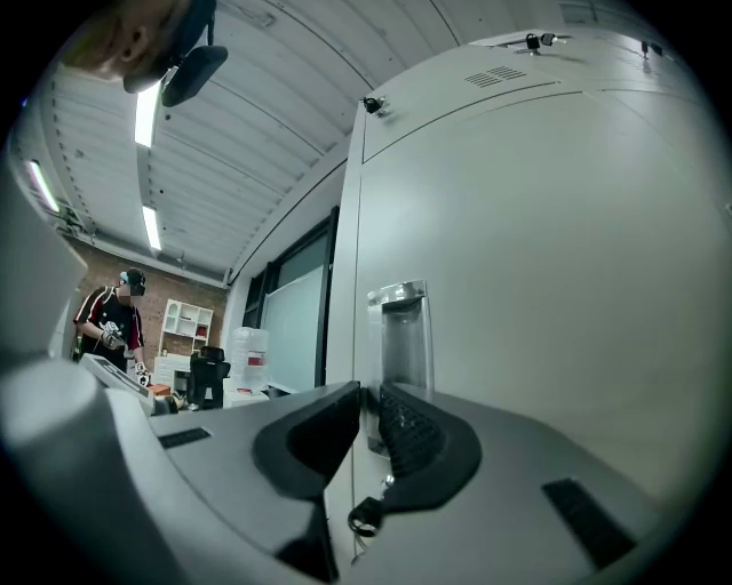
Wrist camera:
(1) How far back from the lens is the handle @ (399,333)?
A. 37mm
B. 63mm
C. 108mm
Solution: C. 108mm
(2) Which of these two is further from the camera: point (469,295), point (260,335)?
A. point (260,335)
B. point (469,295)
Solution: A. point (260,335)
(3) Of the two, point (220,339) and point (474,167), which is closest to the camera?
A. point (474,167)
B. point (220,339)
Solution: A. point (474,167)
